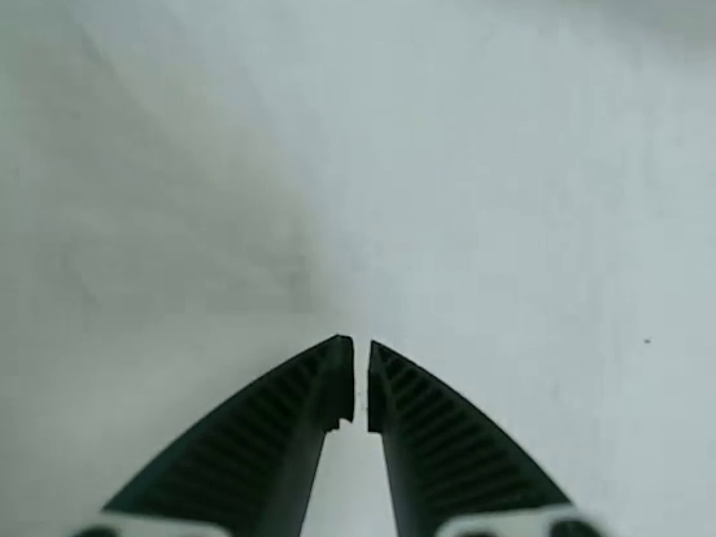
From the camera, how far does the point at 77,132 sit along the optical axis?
5.62 inches

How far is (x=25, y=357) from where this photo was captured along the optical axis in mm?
152

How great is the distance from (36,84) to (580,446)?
161 mm

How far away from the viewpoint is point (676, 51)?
13.7 cm

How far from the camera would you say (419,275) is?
146 mm

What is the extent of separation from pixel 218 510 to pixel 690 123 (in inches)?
5.26

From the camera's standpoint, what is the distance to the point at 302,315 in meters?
0.15

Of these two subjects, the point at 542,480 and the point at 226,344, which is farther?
the point at 226,344

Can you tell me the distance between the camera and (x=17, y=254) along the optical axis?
0.485ft

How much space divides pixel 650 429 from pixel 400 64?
0.11 metres

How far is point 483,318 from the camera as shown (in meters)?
0.15

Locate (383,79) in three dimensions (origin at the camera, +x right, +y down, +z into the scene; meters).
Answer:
(0.006, -0.045, 0.139)

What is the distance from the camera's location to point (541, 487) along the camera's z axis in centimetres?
8.7

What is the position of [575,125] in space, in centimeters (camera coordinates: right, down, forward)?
(5.2, -3.5, 14.0)

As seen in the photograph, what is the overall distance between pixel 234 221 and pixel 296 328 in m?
0.03

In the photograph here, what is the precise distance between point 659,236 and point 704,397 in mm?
45

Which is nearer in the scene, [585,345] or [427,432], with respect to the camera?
[427,432]

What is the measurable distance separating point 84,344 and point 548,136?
0.412 ft

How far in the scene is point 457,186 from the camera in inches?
5.60

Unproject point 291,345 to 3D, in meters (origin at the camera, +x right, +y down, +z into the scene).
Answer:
(-0.017, 0.020, 0.149)

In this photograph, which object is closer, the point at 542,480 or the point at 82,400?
the point at 542,480
